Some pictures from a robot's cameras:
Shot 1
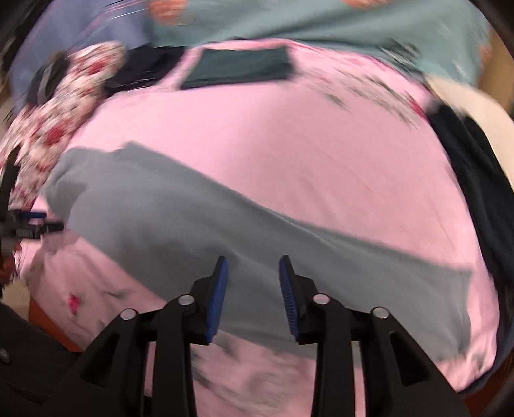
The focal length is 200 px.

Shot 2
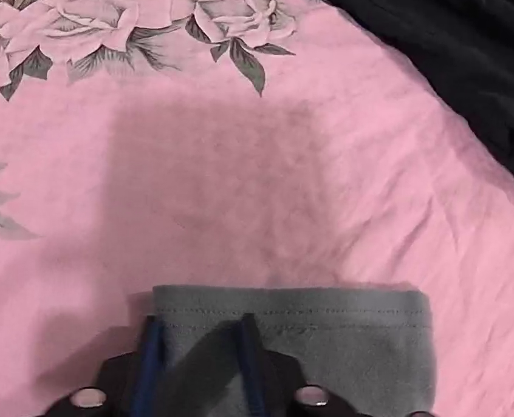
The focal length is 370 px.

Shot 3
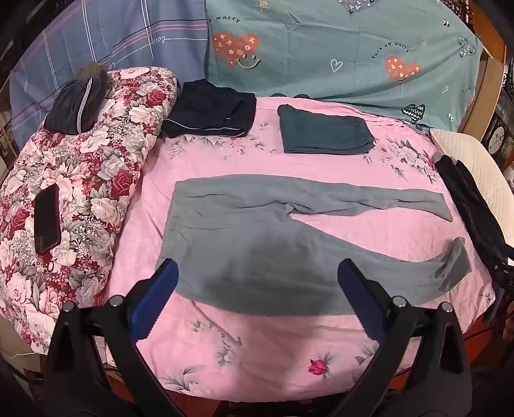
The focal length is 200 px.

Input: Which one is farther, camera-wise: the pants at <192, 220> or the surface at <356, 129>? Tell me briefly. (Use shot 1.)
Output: The surface at <356, 129> is the farther one.
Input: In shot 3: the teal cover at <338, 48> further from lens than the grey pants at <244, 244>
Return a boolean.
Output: true
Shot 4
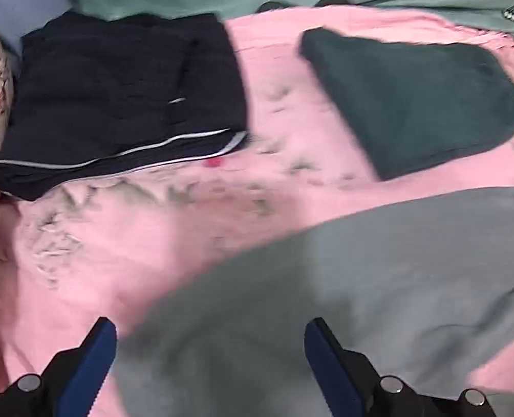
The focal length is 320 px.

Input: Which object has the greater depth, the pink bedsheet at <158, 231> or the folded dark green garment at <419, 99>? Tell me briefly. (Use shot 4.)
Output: The folded dark green garment is further.
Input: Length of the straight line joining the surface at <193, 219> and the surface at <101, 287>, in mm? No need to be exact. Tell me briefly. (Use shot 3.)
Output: Roughly 222 millimeters in a straight line.
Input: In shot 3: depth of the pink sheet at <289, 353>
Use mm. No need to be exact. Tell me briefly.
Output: Somewhere near 217 millimeters.
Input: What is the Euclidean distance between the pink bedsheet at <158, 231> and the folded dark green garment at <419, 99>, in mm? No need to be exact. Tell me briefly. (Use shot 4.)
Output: Roughly 274 millimeters.
